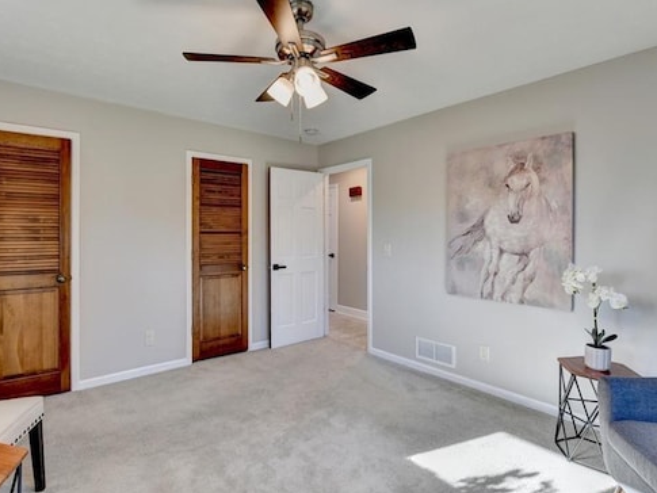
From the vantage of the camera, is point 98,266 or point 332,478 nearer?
point 332,478

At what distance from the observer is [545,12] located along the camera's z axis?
2.01 meters

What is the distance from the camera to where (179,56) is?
2421 millimetres

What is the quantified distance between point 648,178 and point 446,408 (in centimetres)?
203

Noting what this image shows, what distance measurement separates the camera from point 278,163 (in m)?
4.47

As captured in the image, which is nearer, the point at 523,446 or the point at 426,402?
the point at 523,446

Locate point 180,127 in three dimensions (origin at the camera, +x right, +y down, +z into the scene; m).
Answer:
(-1.47, -1.18, 3.66)

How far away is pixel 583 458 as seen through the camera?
2307mm

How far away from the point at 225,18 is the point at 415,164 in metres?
2.28

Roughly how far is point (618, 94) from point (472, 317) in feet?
6.25

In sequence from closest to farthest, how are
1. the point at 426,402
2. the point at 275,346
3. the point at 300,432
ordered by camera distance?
the point at 300,432
the point at 426,402
the point at 275,346

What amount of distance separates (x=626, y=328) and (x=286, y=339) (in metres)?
3.12

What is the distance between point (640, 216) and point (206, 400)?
3.27m

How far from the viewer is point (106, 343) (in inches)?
129

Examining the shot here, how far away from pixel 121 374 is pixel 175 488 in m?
1.78

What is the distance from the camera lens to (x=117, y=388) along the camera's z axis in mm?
3197

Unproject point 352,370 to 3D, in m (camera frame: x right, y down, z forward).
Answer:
(0.22, 1.18, 3.70)

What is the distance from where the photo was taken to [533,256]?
115 inches

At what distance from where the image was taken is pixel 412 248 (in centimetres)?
378

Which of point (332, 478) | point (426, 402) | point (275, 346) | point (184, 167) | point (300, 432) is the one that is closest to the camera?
point (332, 478)

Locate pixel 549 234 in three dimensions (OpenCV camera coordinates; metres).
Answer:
(1.58, -0.09, 2.82)

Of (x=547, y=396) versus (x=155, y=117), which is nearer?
(x=547, y=396)

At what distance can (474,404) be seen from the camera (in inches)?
119
